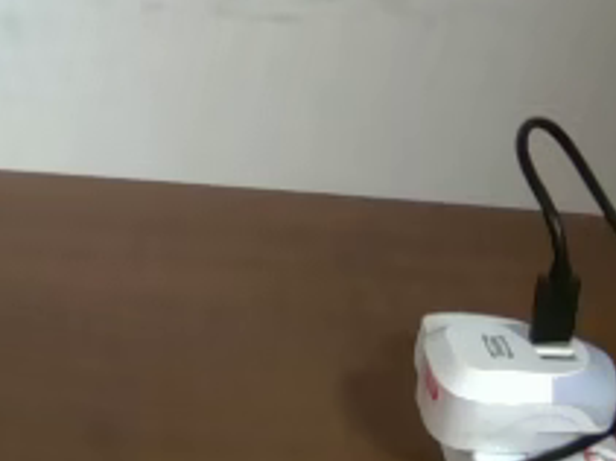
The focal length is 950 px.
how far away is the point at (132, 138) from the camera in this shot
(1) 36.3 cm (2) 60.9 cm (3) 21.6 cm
2
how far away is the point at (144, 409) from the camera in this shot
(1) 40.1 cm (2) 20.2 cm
1
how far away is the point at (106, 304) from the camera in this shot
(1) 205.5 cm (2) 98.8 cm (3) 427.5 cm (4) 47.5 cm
4
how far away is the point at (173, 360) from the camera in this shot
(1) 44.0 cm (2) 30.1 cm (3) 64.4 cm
1
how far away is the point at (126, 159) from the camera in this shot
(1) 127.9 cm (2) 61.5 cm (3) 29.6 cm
2
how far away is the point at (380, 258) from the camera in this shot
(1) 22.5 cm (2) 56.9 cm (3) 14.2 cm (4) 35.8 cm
2
